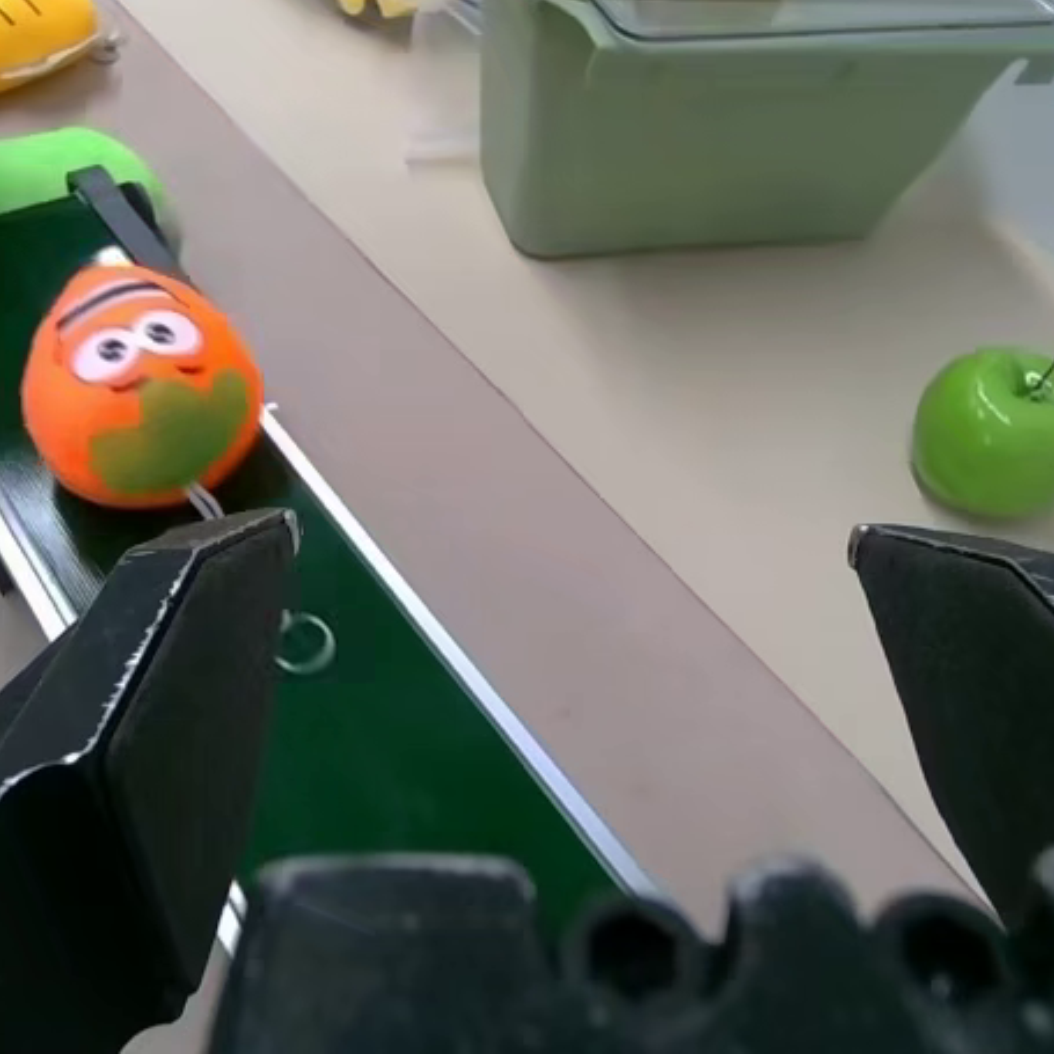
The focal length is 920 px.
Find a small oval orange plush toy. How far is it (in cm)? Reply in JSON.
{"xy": [140, 392], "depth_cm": 26.5}
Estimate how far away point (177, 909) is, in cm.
6.7
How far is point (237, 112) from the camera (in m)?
0.530
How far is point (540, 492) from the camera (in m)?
0.398
